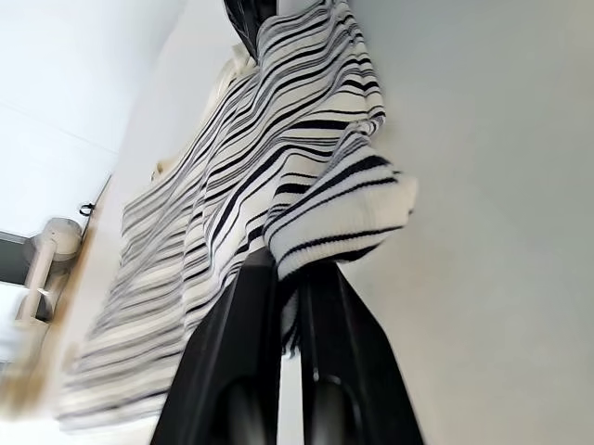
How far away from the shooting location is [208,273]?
0.582 feet

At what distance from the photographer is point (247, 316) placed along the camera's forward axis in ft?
0.201

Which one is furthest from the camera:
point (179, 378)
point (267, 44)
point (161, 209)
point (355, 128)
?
point (161, 209)

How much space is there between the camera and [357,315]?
63mm

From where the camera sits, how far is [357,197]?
0.075 meters

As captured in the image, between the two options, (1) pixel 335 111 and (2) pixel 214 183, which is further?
(2) pixel 214 183

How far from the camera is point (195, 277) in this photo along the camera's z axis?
0.192 meters

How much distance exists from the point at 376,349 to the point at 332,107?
128mm

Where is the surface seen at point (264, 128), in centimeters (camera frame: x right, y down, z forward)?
(-2.0, -6.8, 17.5)

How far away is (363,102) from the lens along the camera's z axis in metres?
0.140

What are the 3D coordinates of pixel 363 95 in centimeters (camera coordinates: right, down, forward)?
(3.3, -7.1, 14.2)

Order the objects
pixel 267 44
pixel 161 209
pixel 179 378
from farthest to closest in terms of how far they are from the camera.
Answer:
pixel 161 209, pixel 267 44, pixel 179 378

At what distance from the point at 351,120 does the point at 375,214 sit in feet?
0.263

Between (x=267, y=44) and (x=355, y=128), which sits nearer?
(x=355, y=128)

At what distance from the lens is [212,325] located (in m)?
0.062

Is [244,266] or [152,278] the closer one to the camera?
[244,266]

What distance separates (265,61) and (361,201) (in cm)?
16.7

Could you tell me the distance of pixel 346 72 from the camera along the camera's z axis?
0.152m

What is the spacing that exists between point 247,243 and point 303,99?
91 mm

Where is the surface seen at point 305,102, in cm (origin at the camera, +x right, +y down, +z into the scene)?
(0.5, -7.7, 16.0)

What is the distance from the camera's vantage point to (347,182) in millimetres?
79

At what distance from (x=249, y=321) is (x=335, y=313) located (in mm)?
19

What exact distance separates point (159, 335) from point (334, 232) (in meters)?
0.185
